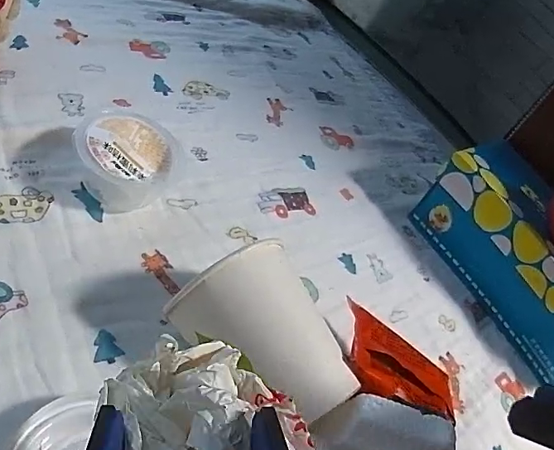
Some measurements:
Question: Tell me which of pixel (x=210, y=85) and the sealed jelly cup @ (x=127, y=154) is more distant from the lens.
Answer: Pixel (x=210, y=85).

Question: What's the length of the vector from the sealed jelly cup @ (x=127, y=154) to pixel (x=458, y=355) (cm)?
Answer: About 28.1 cm.

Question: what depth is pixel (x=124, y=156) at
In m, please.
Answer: About 0.289 m.

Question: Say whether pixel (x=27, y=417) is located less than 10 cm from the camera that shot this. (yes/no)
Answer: No.

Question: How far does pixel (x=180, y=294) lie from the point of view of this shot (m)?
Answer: About 0.225 m.

